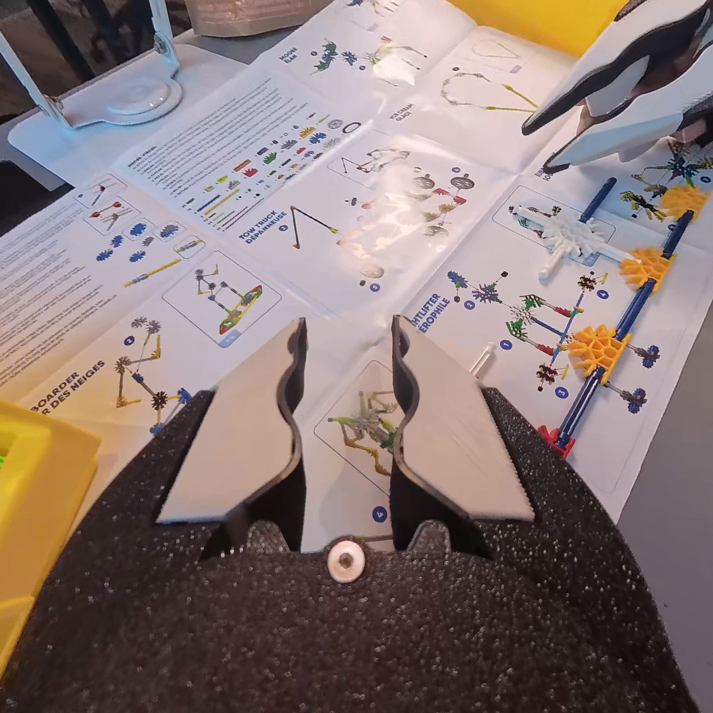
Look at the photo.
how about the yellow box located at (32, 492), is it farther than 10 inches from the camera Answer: no
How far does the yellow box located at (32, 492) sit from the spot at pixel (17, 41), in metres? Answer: The distance is about 3.506 metres.
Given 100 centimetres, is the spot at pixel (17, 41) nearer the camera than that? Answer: no
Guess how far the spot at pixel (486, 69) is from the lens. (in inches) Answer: Looks like 12.6 inches.
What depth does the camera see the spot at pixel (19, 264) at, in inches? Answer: Around 9.4 inches.
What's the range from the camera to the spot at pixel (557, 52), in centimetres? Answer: I'd say 32.3 centimetres.
